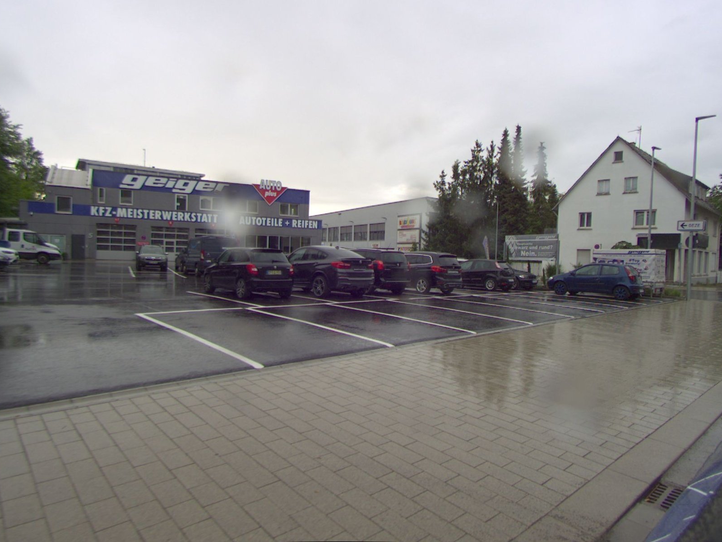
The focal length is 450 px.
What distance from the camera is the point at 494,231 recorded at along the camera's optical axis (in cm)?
4904

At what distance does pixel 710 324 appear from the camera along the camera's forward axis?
12152 millimetres

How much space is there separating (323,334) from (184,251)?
21.6m

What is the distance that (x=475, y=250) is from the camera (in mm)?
51994

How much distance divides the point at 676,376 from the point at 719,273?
103 ft

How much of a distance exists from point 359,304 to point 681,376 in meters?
17.6

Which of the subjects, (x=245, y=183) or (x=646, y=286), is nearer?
(x=646, y=286)

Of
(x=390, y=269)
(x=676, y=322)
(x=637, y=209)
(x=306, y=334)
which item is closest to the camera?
(x=306, y=334)

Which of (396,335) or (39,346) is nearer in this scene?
(39,346)

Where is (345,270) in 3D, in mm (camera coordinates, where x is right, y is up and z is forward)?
(-472, 24, 13762)

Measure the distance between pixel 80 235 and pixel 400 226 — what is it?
47.6m

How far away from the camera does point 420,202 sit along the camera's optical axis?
6985 centimetres

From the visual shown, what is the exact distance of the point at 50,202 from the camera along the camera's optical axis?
123ft

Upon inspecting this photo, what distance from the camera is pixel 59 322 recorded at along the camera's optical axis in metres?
7.42

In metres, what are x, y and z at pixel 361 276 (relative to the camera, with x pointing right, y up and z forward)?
(-0.01, -0.15, 14.08)

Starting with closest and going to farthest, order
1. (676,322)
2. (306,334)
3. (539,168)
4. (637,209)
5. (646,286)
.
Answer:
(306,334), (676,322), (646,286), (637,209), (539,168)

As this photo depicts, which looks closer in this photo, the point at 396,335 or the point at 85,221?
the point at 396,335

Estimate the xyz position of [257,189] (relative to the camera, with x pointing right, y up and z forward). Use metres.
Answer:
(-11.75, 8.95, 50.22)

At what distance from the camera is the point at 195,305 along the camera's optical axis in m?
10.6

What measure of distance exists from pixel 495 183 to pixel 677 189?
1652cm

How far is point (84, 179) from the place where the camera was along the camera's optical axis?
4023 cm

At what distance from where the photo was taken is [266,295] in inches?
551

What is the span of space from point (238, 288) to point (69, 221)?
34.0 metres
